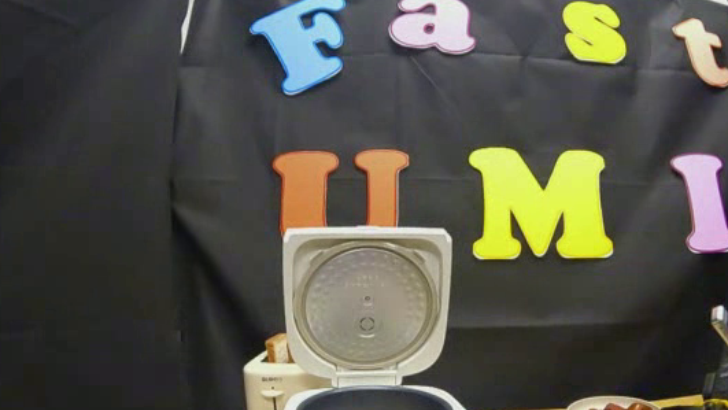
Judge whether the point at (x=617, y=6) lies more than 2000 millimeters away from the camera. no
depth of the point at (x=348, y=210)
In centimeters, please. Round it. The point at (x=348, y=210) sits about 98 centimeters away.
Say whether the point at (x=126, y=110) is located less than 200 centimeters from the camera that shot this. yes
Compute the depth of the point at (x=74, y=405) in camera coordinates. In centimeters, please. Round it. Depth: 62 centimeters.
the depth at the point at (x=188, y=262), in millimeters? Its depth is about 959 millimeters.
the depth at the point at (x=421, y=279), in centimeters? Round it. Its depth is about 58 centimeters.
